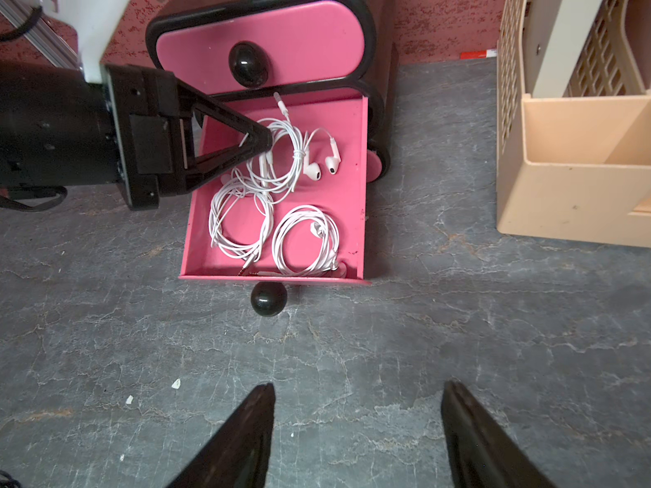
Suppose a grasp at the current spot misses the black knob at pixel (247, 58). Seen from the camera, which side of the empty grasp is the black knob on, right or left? Left.
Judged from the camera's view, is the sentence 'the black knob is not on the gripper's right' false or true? True.
